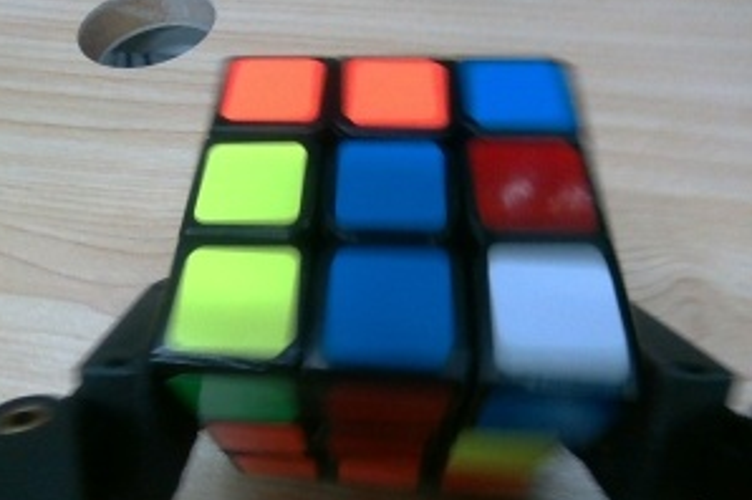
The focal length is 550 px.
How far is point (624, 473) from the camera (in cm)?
6.9
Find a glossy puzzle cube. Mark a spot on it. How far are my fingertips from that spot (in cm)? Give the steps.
Where the fingertips would meet: pixel (363, 317), depth ≈ 11.2 cm
Glossy puzzle cube: pixel (392, 347), depth ≈ 6.2 cm
Ahead = object depth − fingertip depth = 6.2 − 11.2 = -5.0 cm
Right of the fingertips ≈ -0.1 cm
Down from the fingertips ≈ 0.0 cm
Distance = √(ahead² + right² + down²) = √((-5.0)² + (-0.1)² + 0.0²) = 5.0 cm
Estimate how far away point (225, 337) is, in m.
0.064
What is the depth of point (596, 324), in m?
0.062
